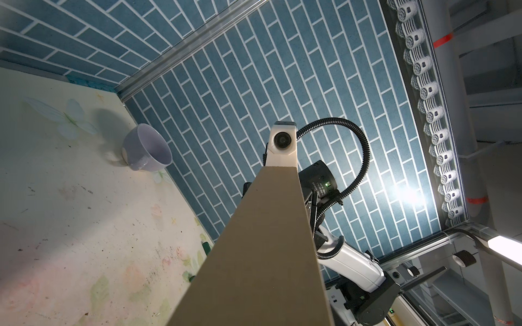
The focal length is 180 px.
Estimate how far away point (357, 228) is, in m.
0.75
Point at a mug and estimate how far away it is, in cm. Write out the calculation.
Position in the image: (142, 136)
Endpoints: (128, 165), (162, 137)
Size in the image = √((162 - 128)² + (165 - 137)²) = 44 px
True size ≈ 12.2 cm
Depth = focal length · true size / size in the image = 180 · 12.2 / 44 = 49.9 cm
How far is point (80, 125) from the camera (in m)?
0.40
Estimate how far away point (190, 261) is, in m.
0.53
